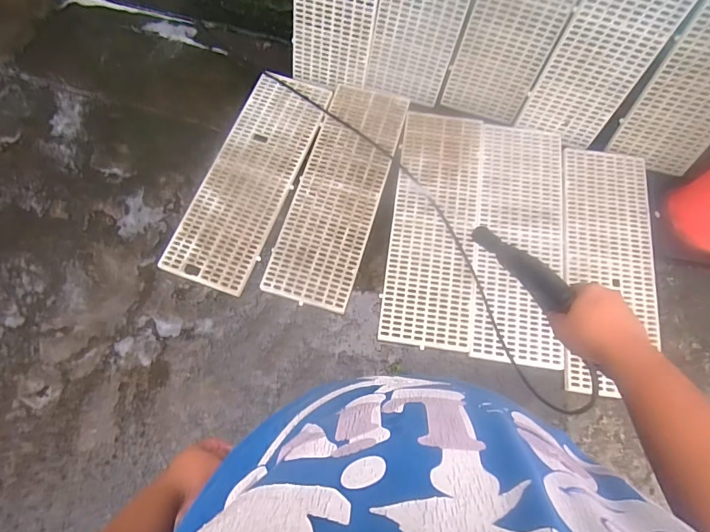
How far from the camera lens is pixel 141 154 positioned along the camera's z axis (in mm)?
1678

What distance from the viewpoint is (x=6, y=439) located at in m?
1.344

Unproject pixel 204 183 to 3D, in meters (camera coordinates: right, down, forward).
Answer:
(-0.562, -0.309, 1.614)

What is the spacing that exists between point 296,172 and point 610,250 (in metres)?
1.184

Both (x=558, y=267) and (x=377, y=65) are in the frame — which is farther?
(x=377, y=65)

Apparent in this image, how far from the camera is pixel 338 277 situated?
1.492 m

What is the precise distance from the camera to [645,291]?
1516mm

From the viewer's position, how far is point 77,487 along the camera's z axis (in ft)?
4.235

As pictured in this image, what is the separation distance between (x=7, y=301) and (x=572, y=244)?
6.518 ft

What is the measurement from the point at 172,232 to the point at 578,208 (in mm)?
1493

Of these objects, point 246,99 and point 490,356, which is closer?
point 490,356

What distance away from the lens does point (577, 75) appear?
1.559 meters

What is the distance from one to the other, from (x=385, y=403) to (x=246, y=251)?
1.262 metres

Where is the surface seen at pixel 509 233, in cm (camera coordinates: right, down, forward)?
(56.9, -12.0, 159.4)

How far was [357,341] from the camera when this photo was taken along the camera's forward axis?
1441 mm

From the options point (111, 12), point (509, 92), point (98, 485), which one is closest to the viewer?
point (98, 485)

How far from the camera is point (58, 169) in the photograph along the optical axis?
1639 mm

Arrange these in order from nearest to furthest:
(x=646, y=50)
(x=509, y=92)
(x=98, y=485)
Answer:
(x=98, y=485)
(x=646, y=50)
(x=509, y=92)

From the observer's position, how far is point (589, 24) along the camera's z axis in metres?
1.421

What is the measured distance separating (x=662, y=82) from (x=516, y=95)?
1.583ft

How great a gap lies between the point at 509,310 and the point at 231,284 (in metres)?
0.949

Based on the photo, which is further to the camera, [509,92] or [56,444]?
[509,92]

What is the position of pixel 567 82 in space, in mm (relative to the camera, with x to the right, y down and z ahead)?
(775, -669, 1576)
